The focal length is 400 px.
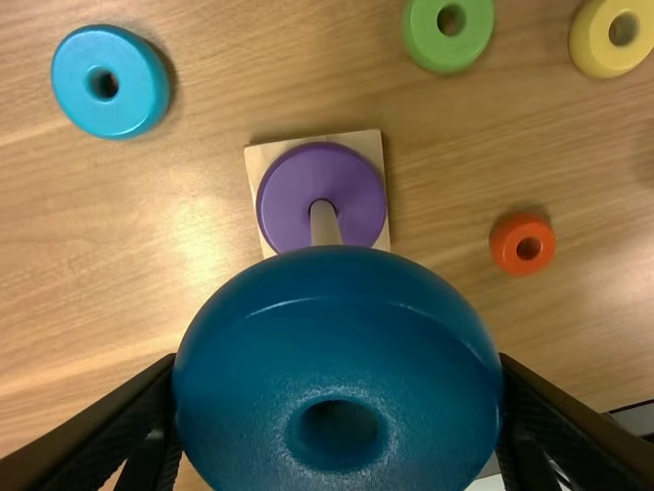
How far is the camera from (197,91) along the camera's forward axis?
0.245 metres

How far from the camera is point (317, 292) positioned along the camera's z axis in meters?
0.064

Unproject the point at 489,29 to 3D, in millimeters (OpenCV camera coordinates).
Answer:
(91, -122, 226)

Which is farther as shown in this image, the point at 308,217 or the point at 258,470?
the point at 308,217

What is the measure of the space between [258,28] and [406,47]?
90 millimetres

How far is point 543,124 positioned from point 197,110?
22.5 cm

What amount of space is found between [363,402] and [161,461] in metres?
0.038

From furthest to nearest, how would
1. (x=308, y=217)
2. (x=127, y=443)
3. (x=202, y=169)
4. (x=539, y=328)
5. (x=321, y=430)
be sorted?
(x=539, y=328), (x=202, y=169), (x=308, y=217), (x=321, y=430), (x=127, y=443)

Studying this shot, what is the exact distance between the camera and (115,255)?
27.4 centimetres

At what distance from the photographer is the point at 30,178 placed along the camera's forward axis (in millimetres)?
254

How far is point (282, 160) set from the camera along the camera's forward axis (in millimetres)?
231

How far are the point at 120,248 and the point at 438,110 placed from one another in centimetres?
23.3

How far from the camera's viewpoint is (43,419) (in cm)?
31.2

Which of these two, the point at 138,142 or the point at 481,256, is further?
the point at 481,256

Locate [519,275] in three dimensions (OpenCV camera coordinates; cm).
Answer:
(14.2, 2.4, 30.0)

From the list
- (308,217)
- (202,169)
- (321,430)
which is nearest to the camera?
(321,430)

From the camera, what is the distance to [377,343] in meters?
0.064

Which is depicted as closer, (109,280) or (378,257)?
(378,257)

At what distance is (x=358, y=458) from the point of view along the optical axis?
7.6 centimetres

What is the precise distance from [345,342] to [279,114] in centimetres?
21.4

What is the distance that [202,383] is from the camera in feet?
0.228

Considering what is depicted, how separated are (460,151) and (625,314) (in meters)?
0.197

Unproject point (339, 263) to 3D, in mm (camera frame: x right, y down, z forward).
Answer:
(2, 3, 69)
